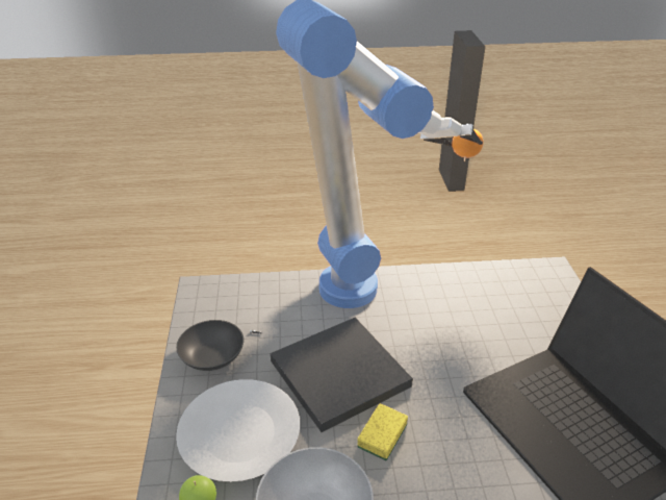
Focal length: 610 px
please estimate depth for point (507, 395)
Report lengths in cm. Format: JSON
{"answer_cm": 120.6}
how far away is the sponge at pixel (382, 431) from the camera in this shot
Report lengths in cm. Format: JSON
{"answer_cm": 111.9}
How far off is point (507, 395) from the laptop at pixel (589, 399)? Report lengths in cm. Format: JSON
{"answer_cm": 15.9}
